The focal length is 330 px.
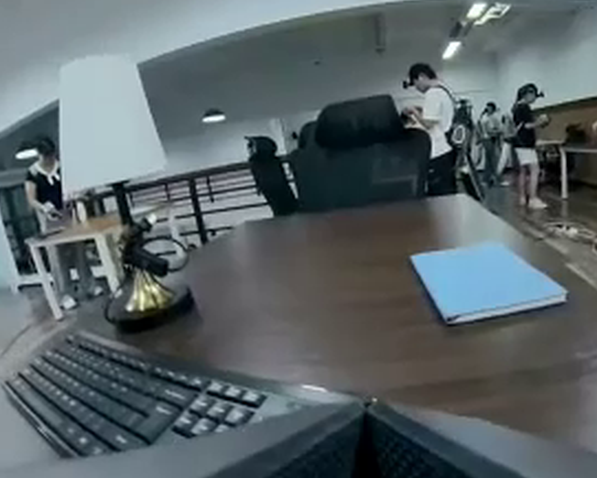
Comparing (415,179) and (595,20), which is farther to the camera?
(595,20)

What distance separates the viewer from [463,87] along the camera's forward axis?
16.185 ft

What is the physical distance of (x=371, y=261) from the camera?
1.959 ft

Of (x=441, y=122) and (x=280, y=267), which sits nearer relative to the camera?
(x=280, y=267)

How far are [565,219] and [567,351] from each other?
13.032ft

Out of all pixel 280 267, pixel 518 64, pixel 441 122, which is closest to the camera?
pixel 280 267

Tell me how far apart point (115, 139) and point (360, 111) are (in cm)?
98.3

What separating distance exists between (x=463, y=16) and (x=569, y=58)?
1901 mm

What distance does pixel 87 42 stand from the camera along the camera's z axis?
3185mm

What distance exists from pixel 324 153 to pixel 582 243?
262.3 centimetres

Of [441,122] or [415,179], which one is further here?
[441,122]

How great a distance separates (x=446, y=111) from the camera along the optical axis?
8.461ft

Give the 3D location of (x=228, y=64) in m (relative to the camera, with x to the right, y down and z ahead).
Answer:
(-1.240, -2.855, 5.220)

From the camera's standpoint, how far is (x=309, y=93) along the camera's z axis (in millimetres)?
5055

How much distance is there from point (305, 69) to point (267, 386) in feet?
17.892

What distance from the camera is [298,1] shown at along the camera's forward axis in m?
2.615

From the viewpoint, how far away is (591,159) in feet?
13.622

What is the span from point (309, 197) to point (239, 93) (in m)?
4.537

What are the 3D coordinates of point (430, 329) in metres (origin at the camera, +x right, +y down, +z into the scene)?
(0.144, 0.102, 0.340)

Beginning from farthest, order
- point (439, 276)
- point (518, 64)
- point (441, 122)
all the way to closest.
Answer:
point (518, 64), point (441, 122), point (439, 276)

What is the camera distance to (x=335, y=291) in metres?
0.497

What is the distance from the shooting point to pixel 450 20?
4183 millimetres

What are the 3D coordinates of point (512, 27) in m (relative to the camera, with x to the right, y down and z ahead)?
(3.537, -3.745, 4.397)
